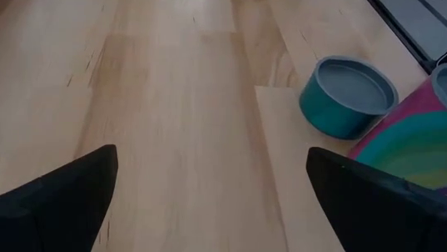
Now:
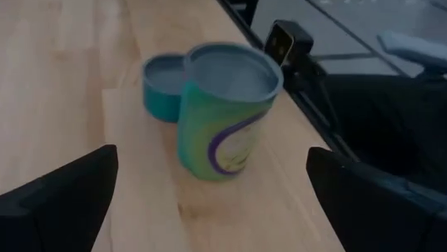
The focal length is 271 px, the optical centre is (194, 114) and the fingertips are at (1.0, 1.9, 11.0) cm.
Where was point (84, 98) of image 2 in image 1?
[237, 93]
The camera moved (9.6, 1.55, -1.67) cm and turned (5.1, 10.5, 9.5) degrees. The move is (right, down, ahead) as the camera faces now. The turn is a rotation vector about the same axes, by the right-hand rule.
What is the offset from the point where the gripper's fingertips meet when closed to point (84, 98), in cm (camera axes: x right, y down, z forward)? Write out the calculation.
In image 1: (237, 93)
Lens distortion: small
Without the rotation = (237, 93) rotated by (-5.1, -10.5, -9.5) degrees = (185, 115)
Parallax in x = 185 − 84 = 101 px
Pixels from centre = 185 − 194 = -9 px
Depth = (focal length × move right − pixels from centre × move ahead) / parallax = (271 × 9.6 − (-9) × (-1.67)) / 101 = (2601.6 − 15.03) / 101 = 2586.57 / 101 = 25.6 cm
Right of the camera = (x − centre x) × depth / focal length = (84 − 194) × 25.6 / 271 = -10.4 cm
Down from the camera = (y − centre y) × depth / focal length = (98 − 114) × 25.6 / 271 = -1.5 cm
Offset = (right, down, depth) − fingertips = (-10.4, -1.5, 25.6) − (1.0, 1.9, 11.0) = (-11.4, -3.4, 14.6) cm
Would closing now pinch that exact spot? no
